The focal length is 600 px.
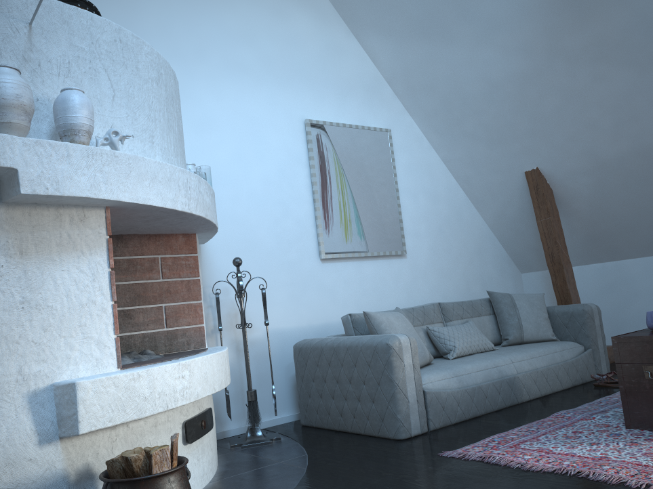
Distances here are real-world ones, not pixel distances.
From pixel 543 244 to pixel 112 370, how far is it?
4.22 meters

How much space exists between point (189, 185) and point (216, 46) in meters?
2.05

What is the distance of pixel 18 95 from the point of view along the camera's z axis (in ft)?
7.47

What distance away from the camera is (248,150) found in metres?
4.71

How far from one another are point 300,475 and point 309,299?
1.93 metres

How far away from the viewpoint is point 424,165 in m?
5.89

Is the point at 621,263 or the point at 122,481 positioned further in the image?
the point at 621,263

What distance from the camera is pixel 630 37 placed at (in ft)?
13.9

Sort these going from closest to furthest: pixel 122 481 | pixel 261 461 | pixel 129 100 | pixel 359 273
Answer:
pixel 122 481 < pixel 129 100 < pixel 261 461 < pixel 359 273

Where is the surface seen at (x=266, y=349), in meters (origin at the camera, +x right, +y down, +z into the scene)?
(-0.45, 0.79, 4.53)

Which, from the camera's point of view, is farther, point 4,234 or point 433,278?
point 433,278

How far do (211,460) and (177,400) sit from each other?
70 cm

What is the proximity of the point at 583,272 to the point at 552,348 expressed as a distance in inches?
64.0

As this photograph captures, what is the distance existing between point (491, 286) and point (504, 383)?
2.20m

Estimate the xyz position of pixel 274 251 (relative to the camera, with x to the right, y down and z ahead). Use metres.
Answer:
(-0.41, 0.06, 4.71)

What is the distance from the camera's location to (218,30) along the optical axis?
471cm

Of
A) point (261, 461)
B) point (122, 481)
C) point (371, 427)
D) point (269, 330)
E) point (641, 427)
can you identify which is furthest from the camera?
point (269, 330)

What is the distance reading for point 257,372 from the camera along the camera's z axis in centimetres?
446

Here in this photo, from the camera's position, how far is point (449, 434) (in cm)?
354

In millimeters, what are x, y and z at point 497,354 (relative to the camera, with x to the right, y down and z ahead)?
(1255, 809, 4402)

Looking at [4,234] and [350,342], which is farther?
[350,342]

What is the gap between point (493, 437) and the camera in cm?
330

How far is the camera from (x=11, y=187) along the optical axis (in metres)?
2.29
